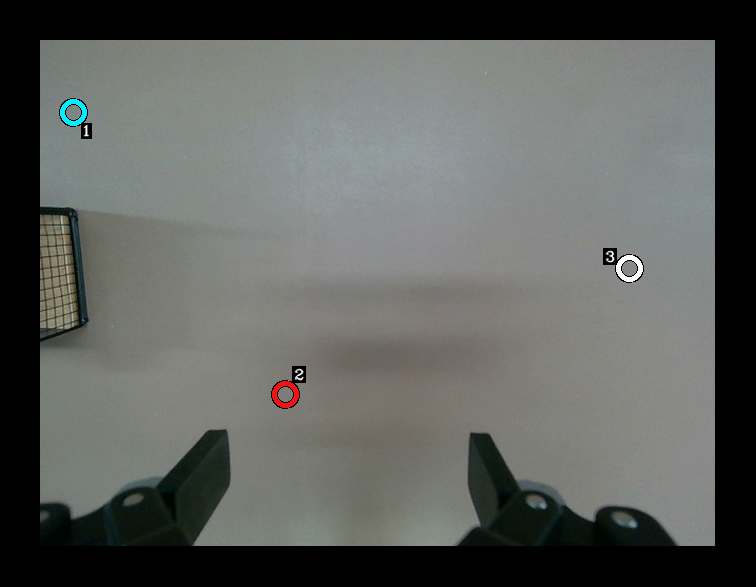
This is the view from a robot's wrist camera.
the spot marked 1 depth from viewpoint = 511 millimeters
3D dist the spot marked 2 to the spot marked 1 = 455 millimeters
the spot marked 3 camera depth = 542 millimeters
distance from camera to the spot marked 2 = 577 millimeters
